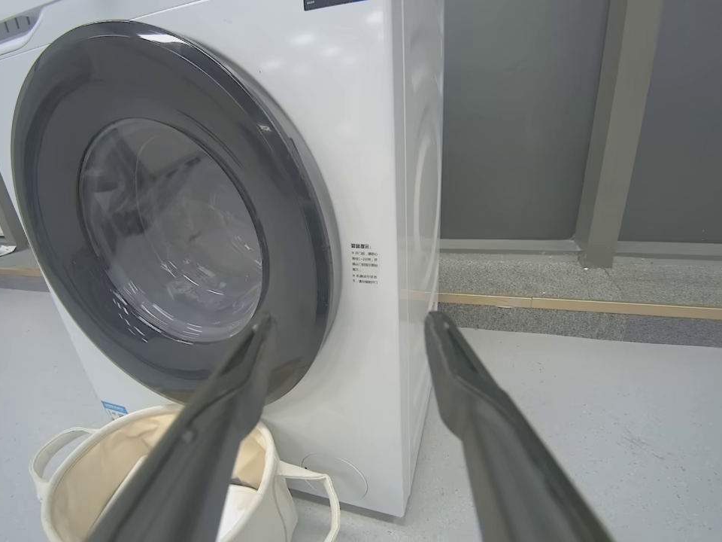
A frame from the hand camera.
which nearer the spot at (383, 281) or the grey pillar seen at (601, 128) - The spot at (383, 281)
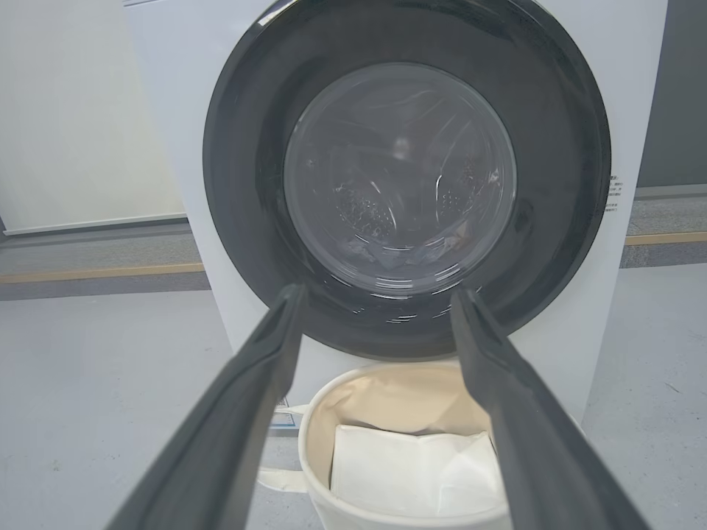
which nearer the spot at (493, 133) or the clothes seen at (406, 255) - The spot at (493, 133)
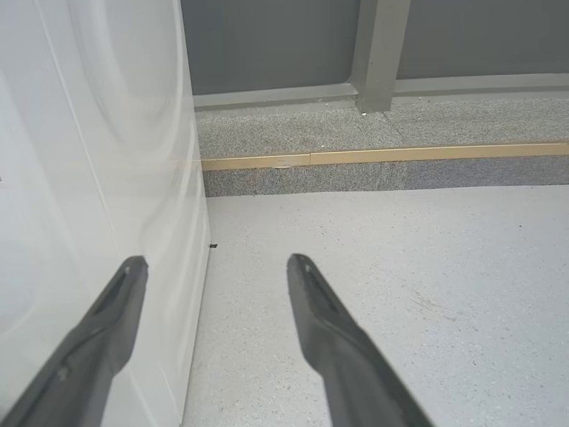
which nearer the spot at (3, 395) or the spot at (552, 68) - The spot at (3, 395)
